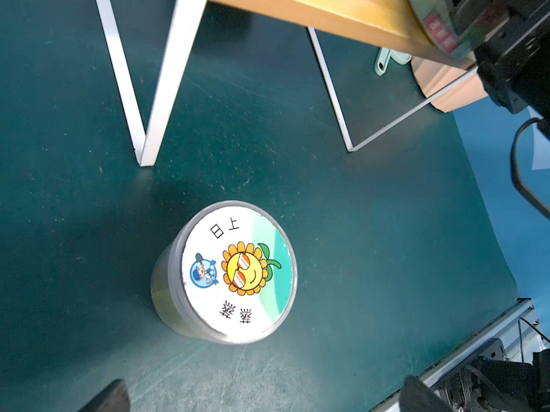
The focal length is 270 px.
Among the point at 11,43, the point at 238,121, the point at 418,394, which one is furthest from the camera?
the point at 238,121

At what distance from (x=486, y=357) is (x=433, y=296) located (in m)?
0.124

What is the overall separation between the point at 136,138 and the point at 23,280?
0.123m

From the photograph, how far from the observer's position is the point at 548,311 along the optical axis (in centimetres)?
55.1

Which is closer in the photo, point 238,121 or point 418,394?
point 418,394

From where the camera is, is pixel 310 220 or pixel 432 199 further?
pixel 432 199

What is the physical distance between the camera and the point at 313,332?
27.2 cm

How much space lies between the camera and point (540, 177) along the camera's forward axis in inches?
22.02

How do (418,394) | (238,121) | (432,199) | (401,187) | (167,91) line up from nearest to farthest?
(418,394) < (167,91) < (238,121) < (401,187) < (432,199)

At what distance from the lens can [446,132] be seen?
0.571 meters

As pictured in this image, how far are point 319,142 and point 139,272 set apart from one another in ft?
0.831

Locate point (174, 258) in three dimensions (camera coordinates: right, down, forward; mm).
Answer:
(-54, 27, 144)

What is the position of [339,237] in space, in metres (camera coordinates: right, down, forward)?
(0.076, 0.037, 0.329)

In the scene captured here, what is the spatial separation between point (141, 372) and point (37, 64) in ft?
0.751

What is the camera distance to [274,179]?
0.299 meters

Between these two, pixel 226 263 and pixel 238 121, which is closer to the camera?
pixel 226 263

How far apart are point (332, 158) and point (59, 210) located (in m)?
0.292

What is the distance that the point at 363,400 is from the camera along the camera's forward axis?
283 millimetres

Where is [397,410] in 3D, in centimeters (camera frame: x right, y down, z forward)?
(13.8, 21.8, 30.1)

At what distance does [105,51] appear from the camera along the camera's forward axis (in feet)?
0.778

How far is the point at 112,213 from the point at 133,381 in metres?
0.115

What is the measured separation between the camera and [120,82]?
0.235m

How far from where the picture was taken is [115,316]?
7.35 inches
